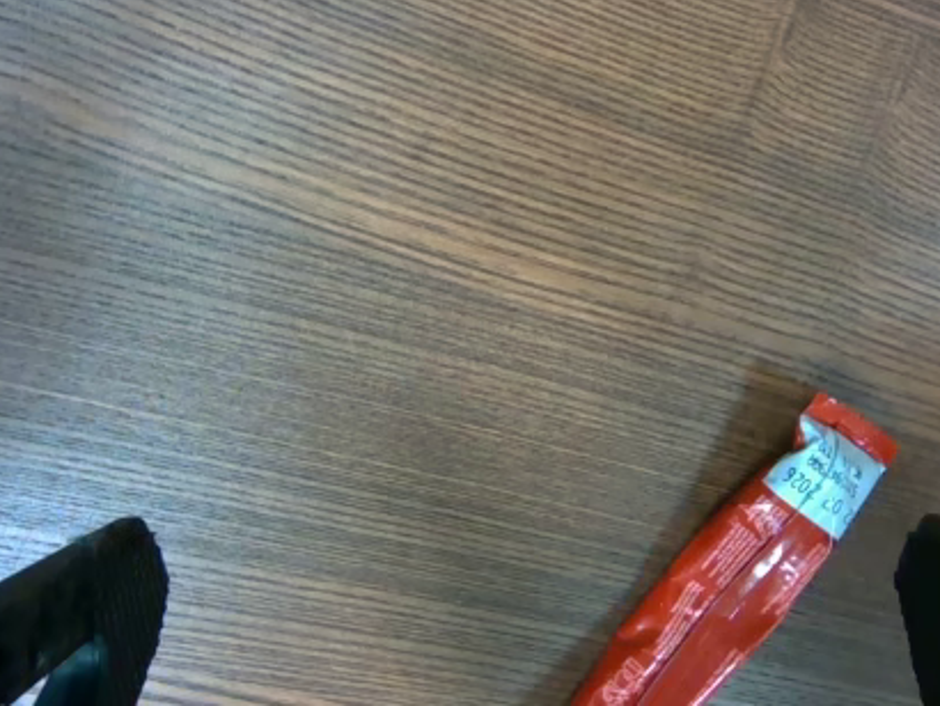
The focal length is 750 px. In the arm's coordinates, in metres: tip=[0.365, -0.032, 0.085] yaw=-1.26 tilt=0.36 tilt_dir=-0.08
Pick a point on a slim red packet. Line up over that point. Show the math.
Slim red packet: at (714, 606)
Spot straight below the gripper: (478, 379)
Gap right in the picture ≈ 0.062 m
Gap up in the picture ≈ -0.061 m
Picture right, in the arm's axes = (cos(yaw), sin(yaw)) = (cos(-1.26), sin(-1.26)) = (0.306, -0.952)
Picture up, in the arm's axes = (-sin(yaw), cos(yaw)) = (0.952, 0.306)
Move = gap right × picture right + gap up × picture up = 0.062 × (0.306, -0.952) + (-0.061) × (0.952, 0.306) = (-0.039, -0.078) m
Target = tip + move = (0.365, -0.032) + (-0.039, -0.078) = (0.326, -0.110) m
Length of the move = √((-0.039)² + (-0.078)²) = 0.087 m
Lined up before the move (within 0.02 m)? 0.087 ≥ 0.02, so no
